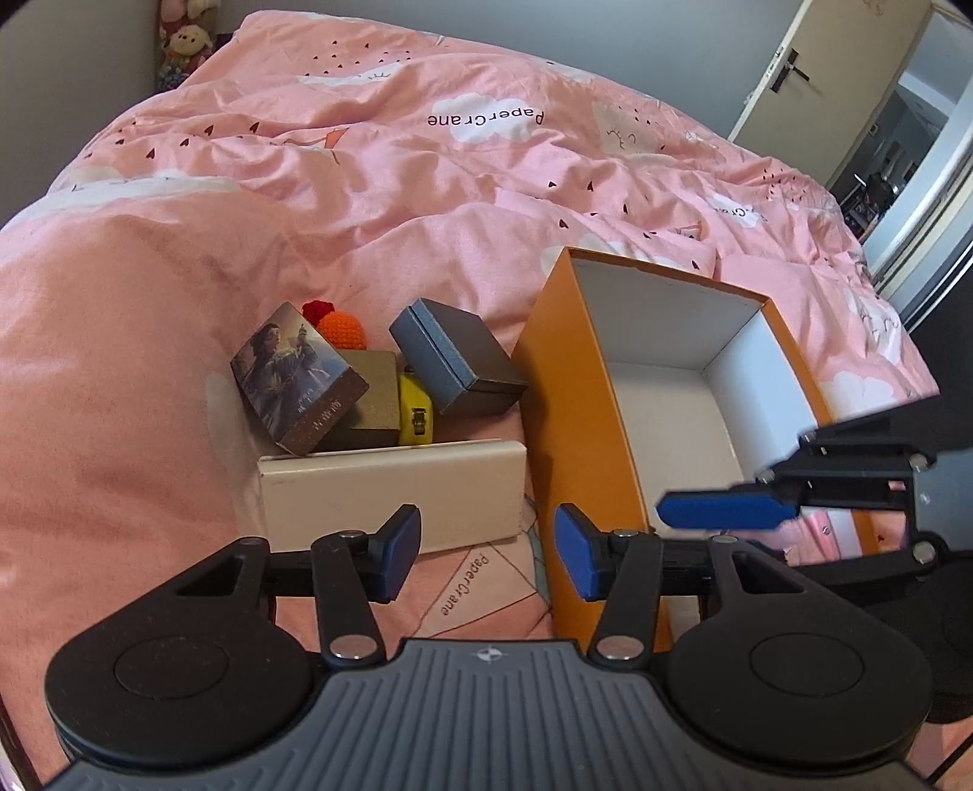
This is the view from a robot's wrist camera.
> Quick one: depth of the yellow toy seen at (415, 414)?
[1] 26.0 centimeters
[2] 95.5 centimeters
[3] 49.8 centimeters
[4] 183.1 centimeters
[1]
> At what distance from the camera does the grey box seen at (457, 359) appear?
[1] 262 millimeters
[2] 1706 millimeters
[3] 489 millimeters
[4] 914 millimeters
[1]
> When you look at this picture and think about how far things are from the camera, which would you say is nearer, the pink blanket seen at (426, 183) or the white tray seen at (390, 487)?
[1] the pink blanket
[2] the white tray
[2]
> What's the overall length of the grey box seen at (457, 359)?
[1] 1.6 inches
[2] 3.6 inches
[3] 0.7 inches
[2]
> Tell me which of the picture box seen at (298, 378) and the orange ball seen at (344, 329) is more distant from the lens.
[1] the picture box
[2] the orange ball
[2]
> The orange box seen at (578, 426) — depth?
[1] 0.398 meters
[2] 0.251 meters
[2]
